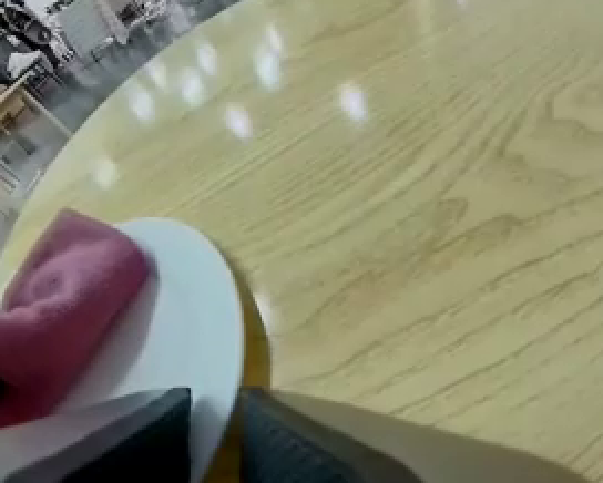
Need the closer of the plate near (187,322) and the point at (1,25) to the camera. The nearer one is the plate near (187,322).
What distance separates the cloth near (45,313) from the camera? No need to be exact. Somewhere near 12cm.
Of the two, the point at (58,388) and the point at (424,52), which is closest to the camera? That would be the point at (58,388).
